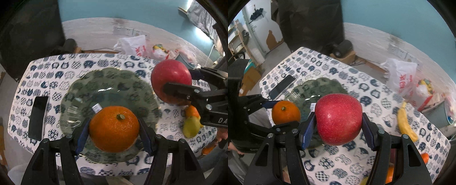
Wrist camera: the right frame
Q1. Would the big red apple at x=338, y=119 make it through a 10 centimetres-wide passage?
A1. yes

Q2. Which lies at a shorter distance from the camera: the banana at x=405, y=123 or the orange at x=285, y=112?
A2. the orange

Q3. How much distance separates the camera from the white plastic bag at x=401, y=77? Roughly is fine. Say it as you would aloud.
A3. fifty-one centimetres

